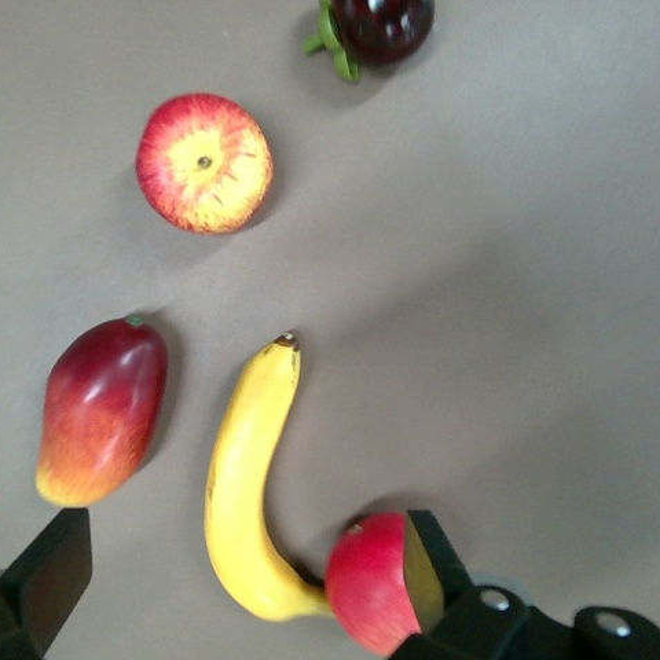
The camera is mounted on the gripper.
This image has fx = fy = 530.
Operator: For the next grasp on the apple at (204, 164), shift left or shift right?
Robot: I'd say left.
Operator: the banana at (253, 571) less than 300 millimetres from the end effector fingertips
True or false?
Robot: True.
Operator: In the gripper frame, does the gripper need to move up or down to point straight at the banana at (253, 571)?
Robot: Move the gripper down.
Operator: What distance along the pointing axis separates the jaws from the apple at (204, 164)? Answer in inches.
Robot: 4.8 inches.
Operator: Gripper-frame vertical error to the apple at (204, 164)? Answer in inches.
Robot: Go 5.5 inches up.
